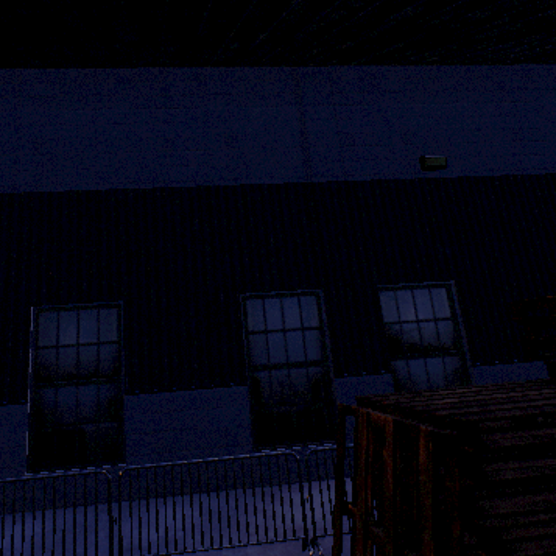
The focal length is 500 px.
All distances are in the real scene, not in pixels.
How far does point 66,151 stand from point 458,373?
8.08 meters

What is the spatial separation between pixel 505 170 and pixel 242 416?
700 centimetres

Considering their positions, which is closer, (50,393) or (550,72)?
(50,393)

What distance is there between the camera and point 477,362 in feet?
31.8

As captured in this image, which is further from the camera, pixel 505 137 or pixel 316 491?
pixel 505 137

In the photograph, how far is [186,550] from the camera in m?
5.60

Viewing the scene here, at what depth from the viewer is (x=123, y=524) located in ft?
23.2

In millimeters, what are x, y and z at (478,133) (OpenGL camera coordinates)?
(4060, 3015, -10432)

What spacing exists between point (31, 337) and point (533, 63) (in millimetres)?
11333

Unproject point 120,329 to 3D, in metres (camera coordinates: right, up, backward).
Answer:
(-2.70, -0.85, -8.48)

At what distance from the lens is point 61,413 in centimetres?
812

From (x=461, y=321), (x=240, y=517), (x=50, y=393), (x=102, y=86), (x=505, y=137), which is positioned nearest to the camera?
(x=240, y=517)

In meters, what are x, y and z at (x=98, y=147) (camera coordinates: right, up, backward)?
(-3.31, 2.41, -8.62)

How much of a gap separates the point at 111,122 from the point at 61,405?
5.00m

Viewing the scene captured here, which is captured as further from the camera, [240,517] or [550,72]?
[550,72]

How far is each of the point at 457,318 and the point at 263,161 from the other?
453cm

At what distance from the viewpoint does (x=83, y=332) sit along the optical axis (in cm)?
833

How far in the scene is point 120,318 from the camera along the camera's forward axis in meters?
8.50

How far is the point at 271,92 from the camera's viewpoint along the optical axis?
9545mm

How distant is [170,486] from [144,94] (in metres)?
6.79

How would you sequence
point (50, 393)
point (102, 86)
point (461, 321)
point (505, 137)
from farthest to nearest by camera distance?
point (505, 137) > point (461, 321) > point (102, 86) > point (50, 393)

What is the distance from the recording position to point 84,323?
27.4ft

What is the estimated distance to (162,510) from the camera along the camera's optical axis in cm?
760
